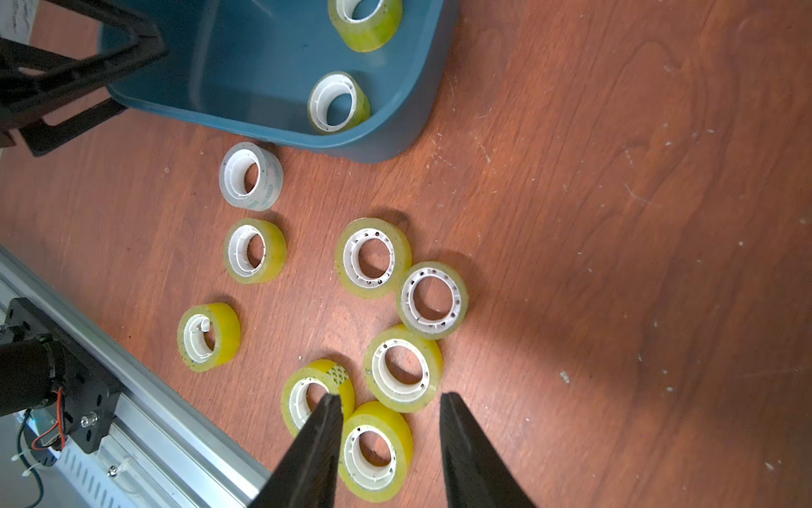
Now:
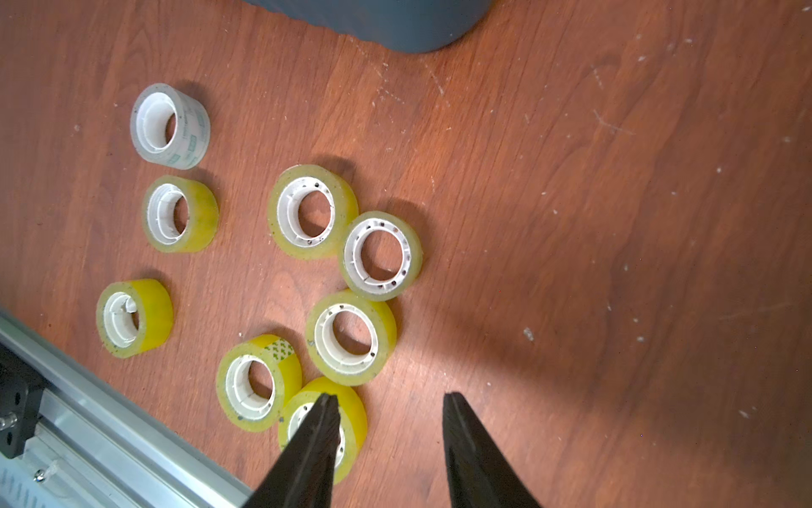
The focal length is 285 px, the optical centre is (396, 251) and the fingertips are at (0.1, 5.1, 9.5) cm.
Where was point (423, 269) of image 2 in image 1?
[469, 312]
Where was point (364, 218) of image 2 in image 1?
[420, 266]
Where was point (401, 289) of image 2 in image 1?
[451, 330]
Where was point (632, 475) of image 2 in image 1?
out of view
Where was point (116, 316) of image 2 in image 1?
[193, 334]
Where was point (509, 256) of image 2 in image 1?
[548, 306]
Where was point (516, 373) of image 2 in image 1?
[553, 411]
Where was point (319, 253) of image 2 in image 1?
[380, 294]
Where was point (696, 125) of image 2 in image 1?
[719, 203]
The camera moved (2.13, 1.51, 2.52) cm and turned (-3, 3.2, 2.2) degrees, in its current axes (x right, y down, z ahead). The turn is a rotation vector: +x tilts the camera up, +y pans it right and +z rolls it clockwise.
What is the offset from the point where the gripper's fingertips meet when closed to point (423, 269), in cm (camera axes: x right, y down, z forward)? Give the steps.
Same point in image 1: (469, 312)
Lens distortion: small
Without the rotation = (469, 312) rotated by (3, -3.2, -2.2) degrees = (454, 293)
Shift in x = 454 - 423 = 31 px
Pixels from centre = 454 - 396 = 58 px
Depth = (focal length × move right - pixels from centre × move ahead) / shift = (285 × 2.13 - 58 × 2.52) / 31 = (607.05 - 146.16) / 31 = 460.89 / 31 = 14.9 cm
Right of the camera = (x - centre x) × depth / focal length = (423 - 396) × 14.9 / 285 = 1.4 cm
Down from the camera = (y - centre y) × depth / focal length = (269 - 251) × 14.9 / 285 = 0.9 cm
Offset = (right, down, depth) - fingertips = (1.4, 0.9, 14.9) - (0.1, 5.1, 9.5) = (1.3, -4.2, 5.4) cm
Is that point where the fingertips would close? no
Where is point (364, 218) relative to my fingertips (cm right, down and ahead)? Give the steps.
Same point in image 1: (420, 266)
Lens distortion: small
Without the rotation = (420, 266) rotated by (3, -3.2, -2.2) degrees = (404, 250)
Shift in x = 404 - 364 = 40 px
Pixels from centre = 404 - 396 = 8 px
Depth = (focal length × move right - pixels from centre × move ahead) / shift = (285 × 2.13 - 8 × 2.52) / 40 = (607.05 - 20.16) / 40 = 586.89 / 40 = 14.7 cm
Right of the camera = (x - centre x) × depth / focal length = (364 - 396) × 14.7 / 285 = -1.7 cm
Down from the camera = (y - centre y) × depth / focal length = (218 - 251) × 14.7 / 285 = -1.7 cm
Offset = (right, down, depth) - fingertips = (-1.7, -1.7, 14.7) - (0.1, 5.1, 9.5) = (-1.8, -6.8, 5.2) cm
Is that point where the fingertips would close? no
